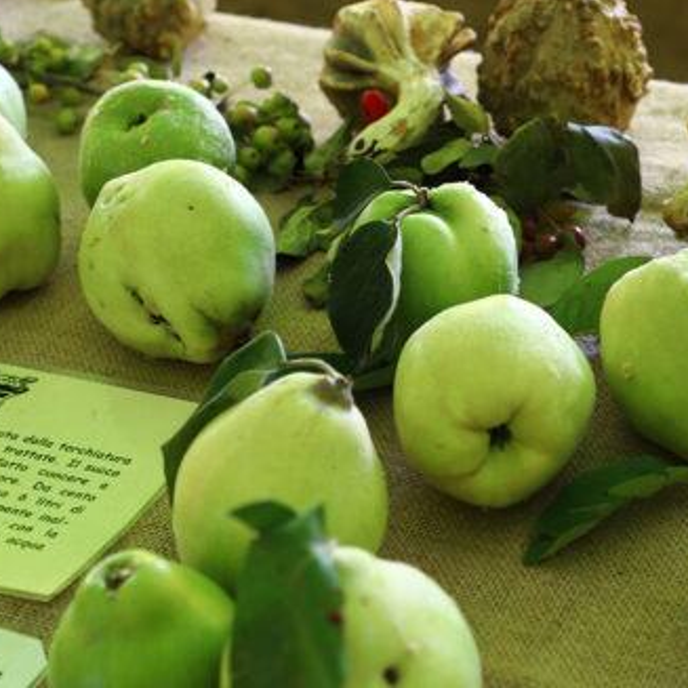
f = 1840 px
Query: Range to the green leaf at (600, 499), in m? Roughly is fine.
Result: 0.68 m.
